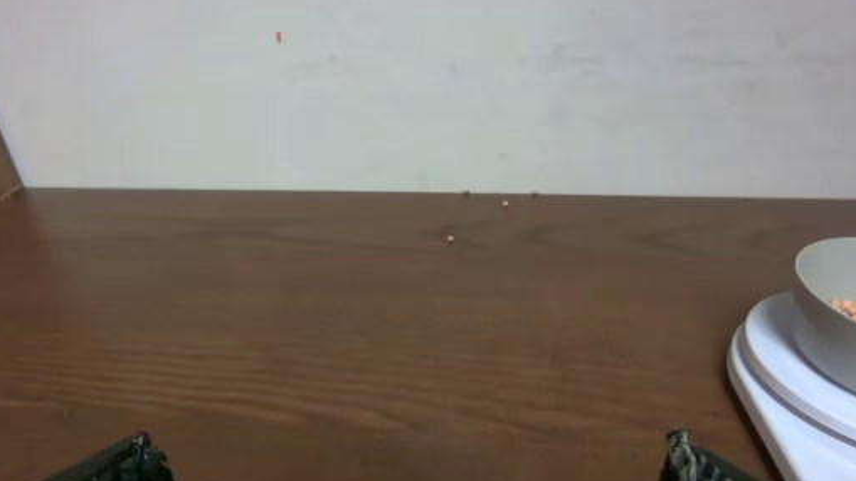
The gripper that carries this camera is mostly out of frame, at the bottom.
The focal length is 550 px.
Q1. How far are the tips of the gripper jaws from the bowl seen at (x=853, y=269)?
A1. 0.358 metres

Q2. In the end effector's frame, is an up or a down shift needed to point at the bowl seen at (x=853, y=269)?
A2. down

